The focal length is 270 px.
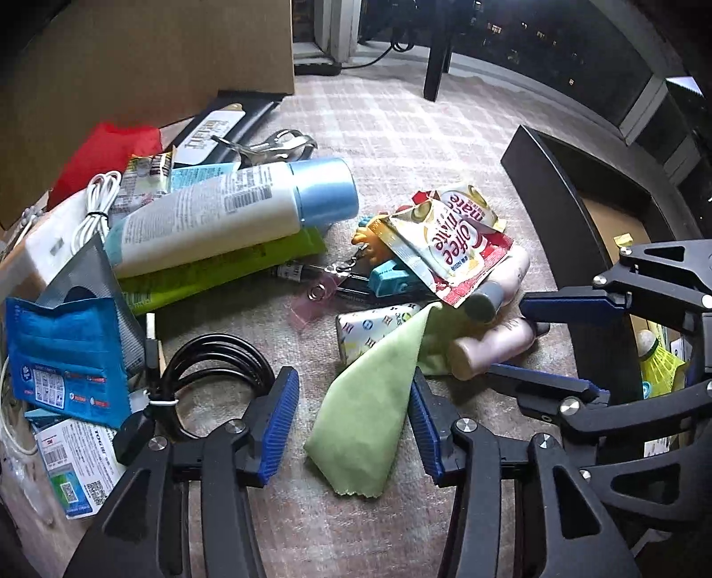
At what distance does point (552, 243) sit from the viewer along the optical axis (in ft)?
0.50

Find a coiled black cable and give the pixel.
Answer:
[213, 368]

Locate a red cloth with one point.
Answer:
(106, 150)

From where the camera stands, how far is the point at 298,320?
0.420ft

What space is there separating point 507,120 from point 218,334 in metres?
0.36

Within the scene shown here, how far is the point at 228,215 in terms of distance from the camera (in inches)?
3.99

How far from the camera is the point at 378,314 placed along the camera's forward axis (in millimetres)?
112

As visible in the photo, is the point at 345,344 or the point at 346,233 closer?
the point at 345,344

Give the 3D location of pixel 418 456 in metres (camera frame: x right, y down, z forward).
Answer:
(0.031, 0.071, 0.110)

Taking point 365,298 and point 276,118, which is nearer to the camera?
point 365,298

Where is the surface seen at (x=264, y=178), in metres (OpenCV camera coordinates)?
(-0.038, -0.054, 0.106)

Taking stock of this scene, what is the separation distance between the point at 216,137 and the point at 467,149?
203mm

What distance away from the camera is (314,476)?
10.4 cm

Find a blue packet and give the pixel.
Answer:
(62, 356)

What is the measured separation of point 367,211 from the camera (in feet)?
0.52

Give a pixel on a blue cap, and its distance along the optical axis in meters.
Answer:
[327, 191], 0.111 meters

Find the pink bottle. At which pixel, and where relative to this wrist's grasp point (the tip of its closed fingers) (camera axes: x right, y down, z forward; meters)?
(494, 346), offset (0.066, -0.015, -0.019)

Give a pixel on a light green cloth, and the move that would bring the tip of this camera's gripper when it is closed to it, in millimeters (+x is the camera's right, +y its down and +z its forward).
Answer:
(369, 409), offset (7, 6, -31)

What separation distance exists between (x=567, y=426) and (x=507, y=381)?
0.04 metres

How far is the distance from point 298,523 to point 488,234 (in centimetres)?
17.4

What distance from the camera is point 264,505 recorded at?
0.315 ft

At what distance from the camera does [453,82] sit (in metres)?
0.26
